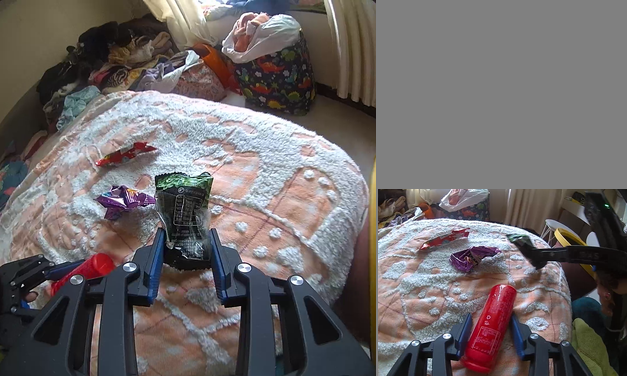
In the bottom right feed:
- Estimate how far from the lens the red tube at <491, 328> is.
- Roughly 3.6 inches.
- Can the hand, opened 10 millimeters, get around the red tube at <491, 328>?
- No
